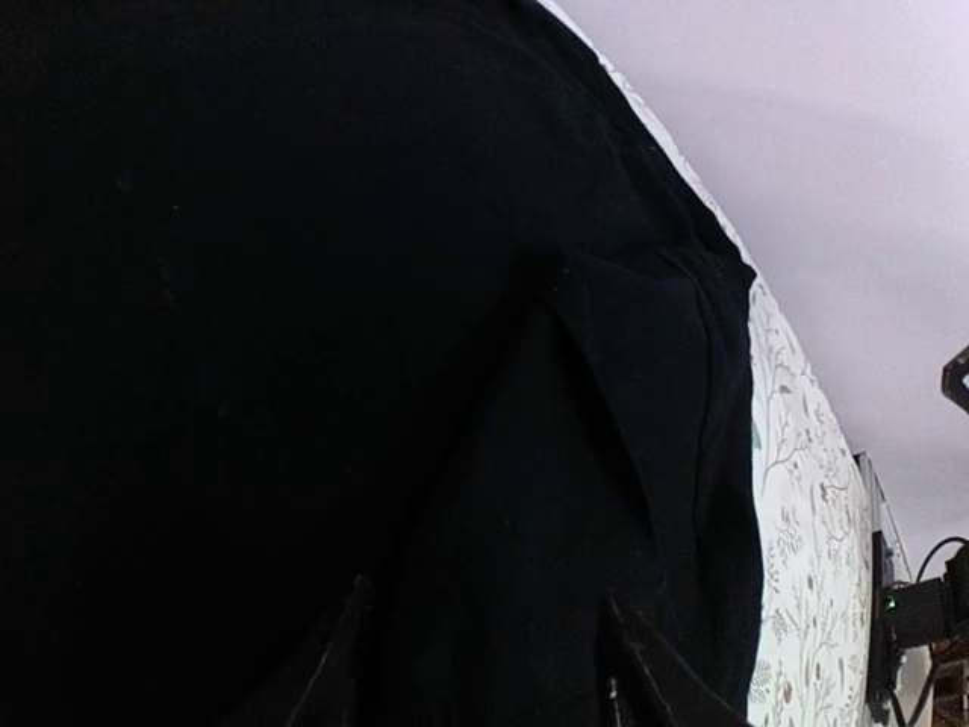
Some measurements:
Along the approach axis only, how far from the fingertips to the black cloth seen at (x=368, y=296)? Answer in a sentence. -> The forward distance from the fingertips along the approach axis to the black cloth seen at (x=368, y=296) is 6.3 centimeters.
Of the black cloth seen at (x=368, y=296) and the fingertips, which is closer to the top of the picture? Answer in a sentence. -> The black cloth seen at (x=368, y=296) is nearer the top of the picture than the fingertips.
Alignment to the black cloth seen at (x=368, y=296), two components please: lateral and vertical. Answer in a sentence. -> The gripper is lined up with the black cloth seen at (x=368, y=296) once it moves 2.9 centimeters left and 4.5 centimeters up.
